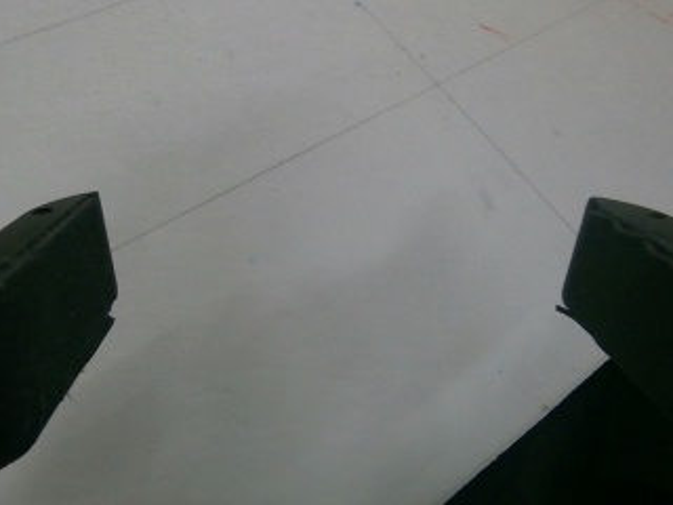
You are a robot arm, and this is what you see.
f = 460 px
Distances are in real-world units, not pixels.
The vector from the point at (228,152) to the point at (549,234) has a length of 11.1 centimeters.
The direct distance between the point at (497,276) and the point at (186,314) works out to 9.6 centimeters.
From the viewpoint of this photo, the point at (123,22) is 16.6 centimeters away.
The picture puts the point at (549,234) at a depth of 15.6 centimeters.
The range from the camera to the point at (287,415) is 12.0 centimeters.
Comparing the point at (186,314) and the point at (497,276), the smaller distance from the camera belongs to the point at (186,314).
